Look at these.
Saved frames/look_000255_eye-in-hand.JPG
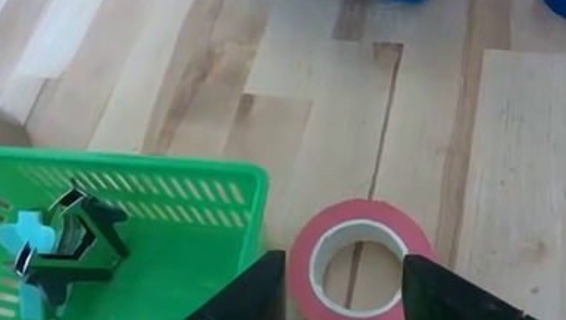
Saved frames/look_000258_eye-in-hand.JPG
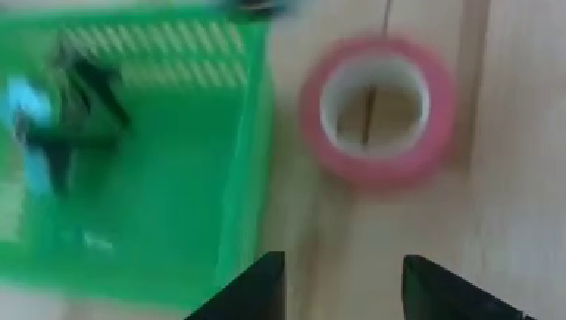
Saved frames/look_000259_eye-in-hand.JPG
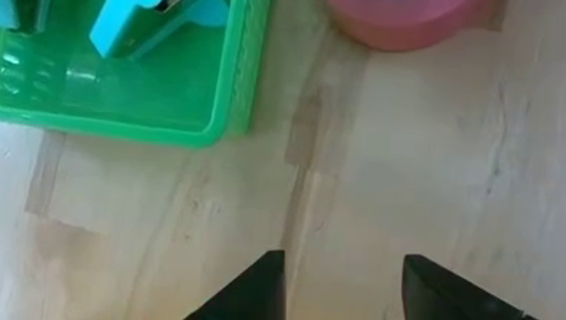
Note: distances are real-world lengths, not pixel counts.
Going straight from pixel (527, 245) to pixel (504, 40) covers 73 millimetres.
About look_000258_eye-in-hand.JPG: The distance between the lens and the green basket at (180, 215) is 223 millimetres.
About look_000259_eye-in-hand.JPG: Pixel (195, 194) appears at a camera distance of 192 millimetres.
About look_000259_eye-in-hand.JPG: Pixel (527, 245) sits 159 millimetres from the camera.
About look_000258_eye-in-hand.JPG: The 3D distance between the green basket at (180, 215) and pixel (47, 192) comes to 61 millimetres.
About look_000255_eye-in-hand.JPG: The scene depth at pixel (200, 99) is 291 millimetres.
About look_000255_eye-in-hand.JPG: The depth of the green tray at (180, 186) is 214 millimetres.
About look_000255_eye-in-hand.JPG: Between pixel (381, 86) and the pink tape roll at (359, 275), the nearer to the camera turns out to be the pink tape roll at (359, 275).
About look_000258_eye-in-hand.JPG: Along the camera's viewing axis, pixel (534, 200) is 182 millimetres out.
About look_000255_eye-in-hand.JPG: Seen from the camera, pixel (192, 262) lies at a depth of 241 millimetres.
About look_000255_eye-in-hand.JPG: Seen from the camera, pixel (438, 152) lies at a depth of 239 millimetres.
